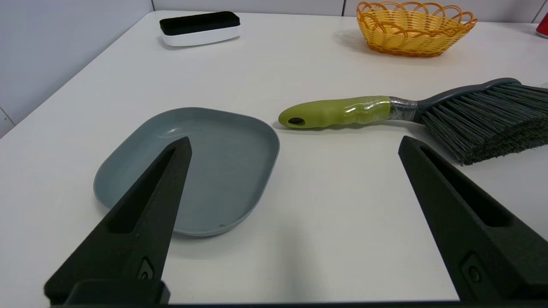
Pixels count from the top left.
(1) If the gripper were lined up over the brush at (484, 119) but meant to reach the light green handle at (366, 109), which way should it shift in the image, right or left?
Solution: Left.
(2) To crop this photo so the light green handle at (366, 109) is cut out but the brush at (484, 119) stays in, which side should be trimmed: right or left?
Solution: Left.
